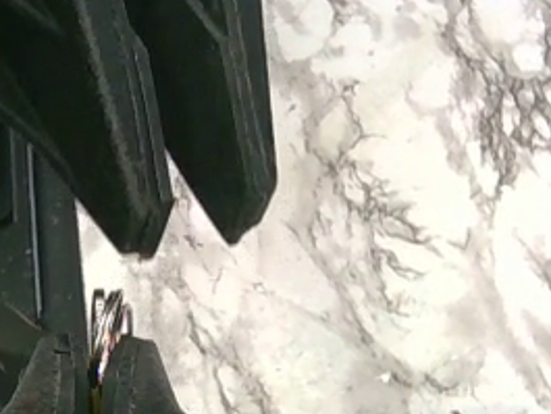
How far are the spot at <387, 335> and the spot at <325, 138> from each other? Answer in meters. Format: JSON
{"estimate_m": 0.160}
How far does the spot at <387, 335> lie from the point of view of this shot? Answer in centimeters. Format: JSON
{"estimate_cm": 51.8}
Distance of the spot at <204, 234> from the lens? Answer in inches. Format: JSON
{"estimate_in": 21.9}
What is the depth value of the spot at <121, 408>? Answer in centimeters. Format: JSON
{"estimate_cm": 10.0}
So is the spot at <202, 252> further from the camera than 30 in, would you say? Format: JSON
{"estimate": false}
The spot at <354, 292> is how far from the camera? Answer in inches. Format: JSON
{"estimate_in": 21.0}
